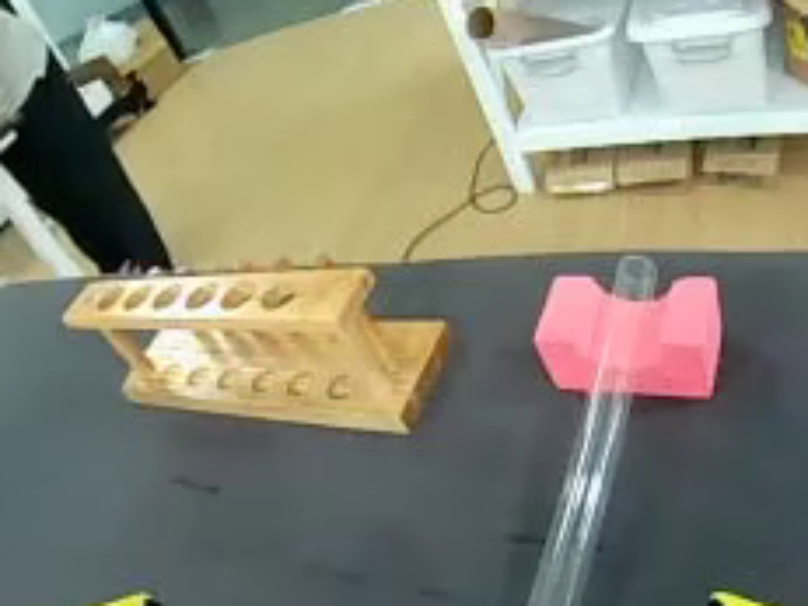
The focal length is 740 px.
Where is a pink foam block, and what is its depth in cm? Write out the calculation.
Location: (680, 327)
Edges: (536, 338), (718, 338)
Apparent size = 718 - 536 = 182 px
Real size ≈ 8.3 cm
Distance from the camera = focal length * real size / apparent size = 740 * 8.3 / 182 = 33.7 cm
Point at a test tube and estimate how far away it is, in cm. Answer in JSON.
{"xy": [554, 600], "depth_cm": 28.6}
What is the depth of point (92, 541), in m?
0.41
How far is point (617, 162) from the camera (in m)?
1.72
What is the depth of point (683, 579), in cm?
27.6
